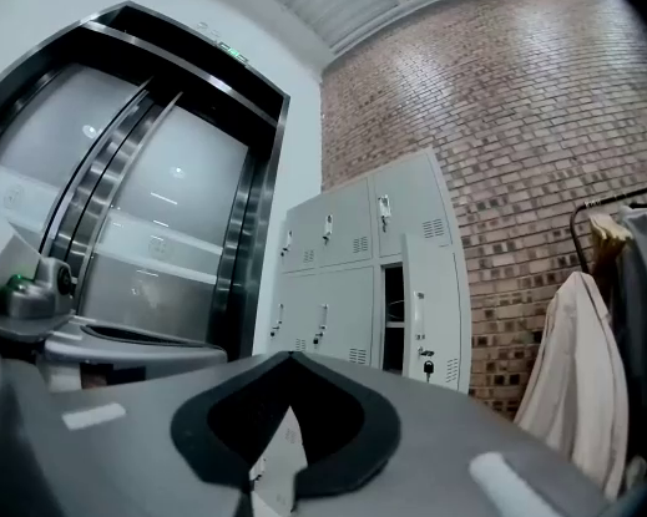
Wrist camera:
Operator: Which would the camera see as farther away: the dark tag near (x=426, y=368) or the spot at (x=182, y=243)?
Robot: Of the dark tag near (x=426, y=368) and the spot at (x=182, y=243), the one sitting further away is the spot at (x=182, y=243).
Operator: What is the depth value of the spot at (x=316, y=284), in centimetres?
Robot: From the lens, the spot at (x=316, y=284) is about 88 centimetres away.
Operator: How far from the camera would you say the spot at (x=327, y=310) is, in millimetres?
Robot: The camera is separated from the spot at (x=327, y=310) by 797 millimetres.
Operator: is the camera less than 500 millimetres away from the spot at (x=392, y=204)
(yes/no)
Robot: no
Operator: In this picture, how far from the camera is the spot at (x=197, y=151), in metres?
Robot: The distance between the lens and the spot at (x=197, y=151) is 0.98 metres.
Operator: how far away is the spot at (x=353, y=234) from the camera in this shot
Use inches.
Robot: Along the camera's viewing axis, the spot at (x=353, y=234) is 33 inches out.
